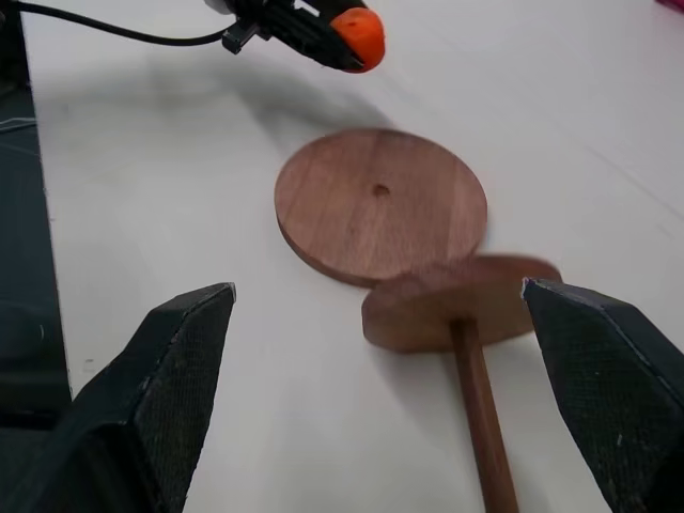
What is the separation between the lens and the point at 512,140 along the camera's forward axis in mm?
341

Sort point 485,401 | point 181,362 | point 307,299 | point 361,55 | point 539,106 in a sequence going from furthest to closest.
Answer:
point 539,106
point 361,55
point 307,299
point 485,401
point 181,362

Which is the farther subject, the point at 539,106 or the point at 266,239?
the point at 539,106

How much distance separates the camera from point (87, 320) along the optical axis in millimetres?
229

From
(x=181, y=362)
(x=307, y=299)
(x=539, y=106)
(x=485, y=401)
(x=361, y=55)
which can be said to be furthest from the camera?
(x=539, y=106)

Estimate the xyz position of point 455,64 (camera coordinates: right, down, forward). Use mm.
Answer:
(117, -188, 412)

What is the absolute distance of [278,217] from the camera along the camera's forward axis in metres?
0.269

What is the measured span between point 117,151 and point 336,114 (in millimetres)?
172

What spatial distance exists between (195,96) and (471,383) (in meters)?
0.315

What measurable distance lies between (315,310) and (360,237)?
5.4cm

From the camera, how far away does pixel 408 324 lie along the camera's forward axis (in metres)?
0.178

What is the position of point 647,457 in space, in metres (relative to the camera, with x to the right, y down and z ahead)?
(0.046, 0.030, 0.062)

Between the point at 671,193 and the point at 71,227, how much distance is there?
1.398 feet

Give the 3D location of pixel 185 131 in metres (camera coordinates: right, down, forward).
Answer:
(-0.118, -0.097, 0.329)

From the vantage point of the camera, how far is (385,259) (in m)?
0.252

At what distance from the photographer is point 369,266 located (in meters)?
0.248

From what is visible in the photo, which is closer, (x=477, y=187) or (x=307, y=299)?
(x=307, y=299)

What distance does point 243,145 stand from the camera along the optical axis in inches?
12.62

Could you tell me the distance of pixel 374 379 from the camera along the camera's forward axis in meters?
0.215

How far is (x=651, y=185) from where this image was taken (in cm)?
31.9

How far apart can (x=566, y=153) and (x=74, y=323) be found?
365mm

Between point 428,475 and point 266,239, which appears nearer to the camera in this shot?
point 428,475
